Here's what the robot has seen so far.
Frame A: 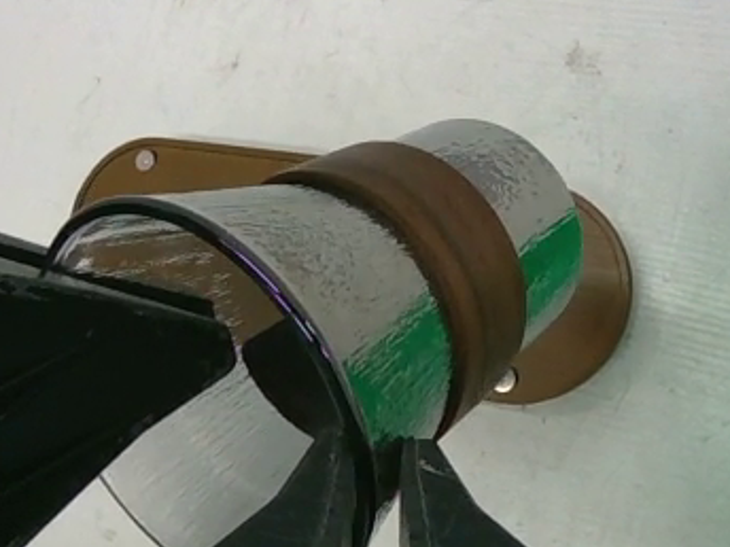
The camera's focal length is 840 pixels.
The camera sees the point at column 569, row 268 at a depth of 21cm.
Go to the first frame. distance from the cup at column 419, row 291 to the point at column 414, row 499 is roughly 6cm
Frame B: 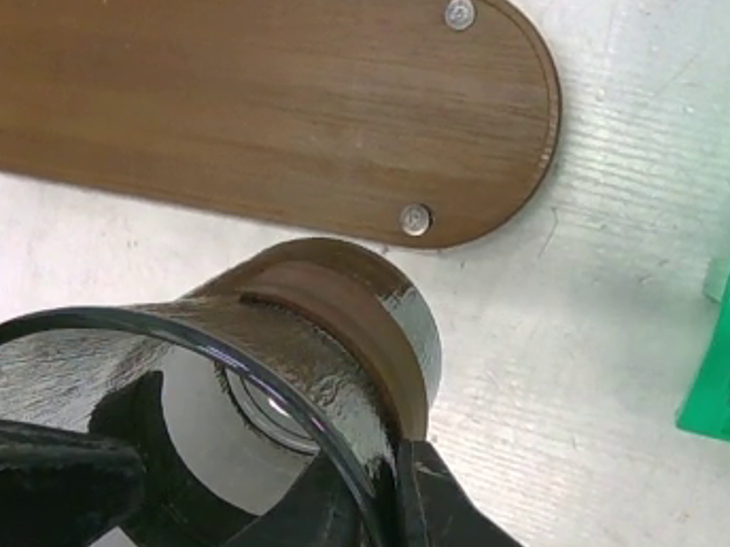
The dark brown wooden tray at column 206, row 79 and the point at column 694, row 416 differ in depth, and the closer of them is the point at column 694, row 416.
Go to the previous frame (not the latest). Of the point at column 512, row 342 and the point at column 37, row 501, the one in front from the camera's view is the point at column 37, row 501.
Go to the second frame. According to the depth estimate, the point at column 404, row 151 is 33cm from the camera.
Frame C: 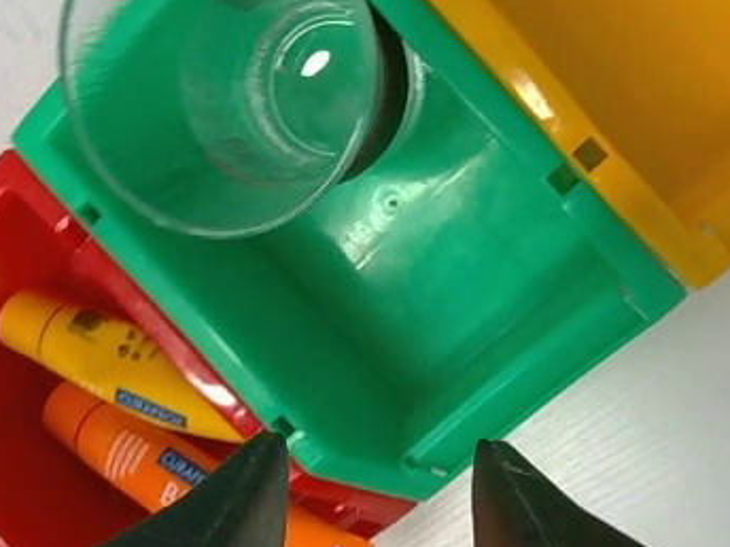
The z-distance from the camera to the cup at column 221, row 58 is 28cm.
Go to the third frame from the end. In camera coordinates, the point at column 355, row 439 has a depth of 13cm.
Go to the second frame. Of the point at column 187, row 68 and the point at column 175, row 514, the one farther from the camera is the point at column 187, row 68.
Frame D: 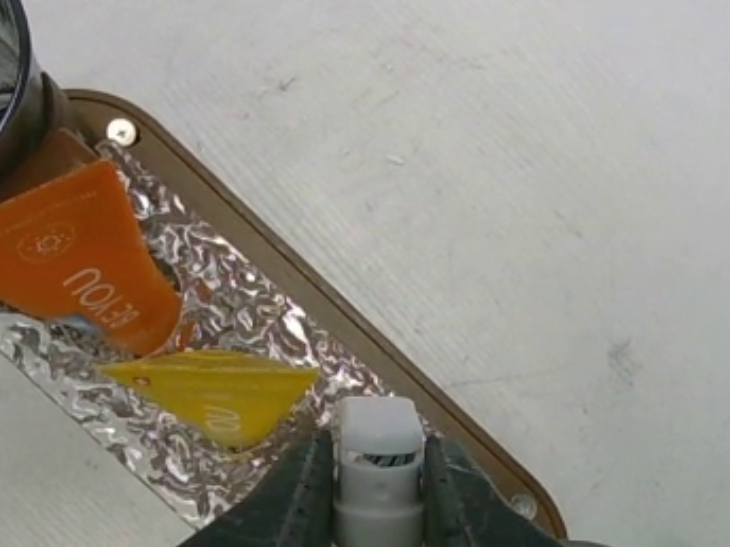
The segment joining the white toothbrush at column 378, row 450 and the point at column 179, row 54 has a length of 30cm.
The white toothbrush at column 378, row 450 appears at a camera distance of 13cm.
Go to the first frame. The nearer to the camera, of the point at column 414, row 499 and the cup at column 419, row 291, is the point at column 414, row 499.
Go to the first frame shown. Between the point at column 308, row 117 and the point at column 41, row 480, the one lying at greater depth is the point at column 308, row 117.
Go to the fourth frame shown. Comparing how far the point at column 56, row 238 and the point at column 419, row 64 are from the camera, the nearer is the point at column 56, row 238.
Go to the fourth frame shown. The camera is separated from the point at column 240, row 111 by 38cm.
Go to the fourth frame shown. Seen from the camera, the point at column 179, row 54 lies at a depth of 38cm.
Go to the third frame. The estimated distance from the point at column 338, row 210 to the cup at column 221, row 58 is 7cm.
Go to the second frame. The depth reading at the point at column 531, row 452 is 34cm.
